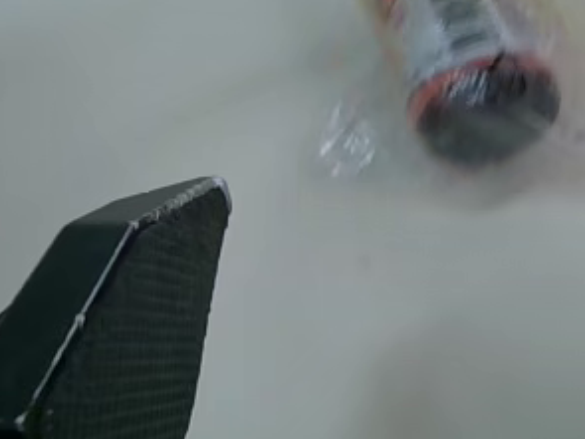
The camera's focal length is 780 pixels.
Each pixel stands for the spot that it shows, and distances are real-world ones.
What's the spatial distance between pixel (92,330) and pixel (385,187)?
Approximately 88 mm.

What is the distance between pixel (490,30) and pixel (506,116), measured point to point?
Approximately 16 mm.

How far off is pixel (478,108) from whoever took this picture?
Approximately 134 mm.

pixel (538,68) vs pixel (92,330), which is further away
Pixel (538,68).

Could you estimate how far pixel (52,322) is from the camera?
Approximately 66 mm.

